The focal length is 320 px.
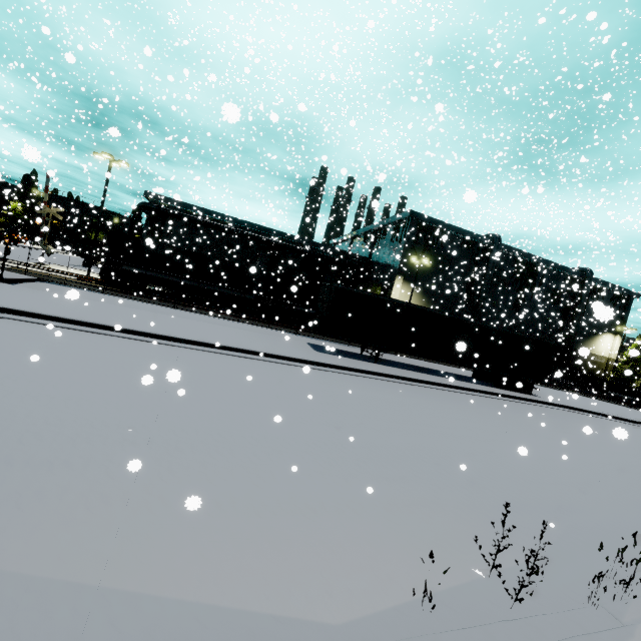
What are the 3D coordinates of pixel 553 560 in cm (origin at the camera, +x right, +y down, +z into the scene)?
(341, 351, 469)

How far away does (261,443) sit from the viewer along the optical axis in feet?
19.9

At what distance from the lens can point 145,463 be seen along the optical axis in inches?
181

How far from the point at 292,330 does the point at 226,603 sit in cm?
2151

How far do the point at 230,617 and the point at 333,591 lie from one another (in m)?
1.05

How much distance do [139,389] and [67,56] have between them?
19.6 ft

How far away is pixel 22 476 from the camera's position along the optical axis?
3.78 meters

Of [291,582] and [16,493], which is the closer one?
[291,582]

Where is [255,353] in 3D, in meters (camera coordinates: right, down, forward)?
(-2.65, 1.33, 13.14)

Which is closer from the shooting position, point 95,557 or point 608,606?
point 95,557

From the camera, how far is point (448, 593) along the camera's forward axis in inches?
142

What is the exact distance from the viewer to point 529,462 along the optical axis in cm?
866

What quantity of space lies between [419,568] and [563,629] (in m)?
1.49

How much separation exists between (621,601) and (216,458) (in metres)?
5.74

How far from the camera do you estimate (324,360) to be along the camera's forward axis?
14945 mm

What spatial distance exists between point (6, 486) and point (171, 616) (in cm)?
253

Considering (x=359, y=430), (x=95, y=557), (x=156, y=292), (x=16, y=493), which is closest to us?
(x=95, y=557)

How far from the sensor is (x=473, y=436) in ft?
32.0

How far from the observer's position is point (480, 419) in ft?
39.8

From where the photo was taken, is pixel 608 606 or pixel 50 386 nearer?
pixel 608 606

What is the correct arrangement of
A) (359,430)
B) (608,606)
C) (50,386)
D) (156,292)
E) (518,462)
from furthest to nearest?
(156,292) → (518,462) → (359,430) → (50,386) → (608,606)

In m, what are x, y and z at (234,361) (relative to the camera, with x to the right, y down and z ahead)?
(-3.14, 1.49, 11.76)

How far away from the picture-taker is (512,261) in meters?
43.7
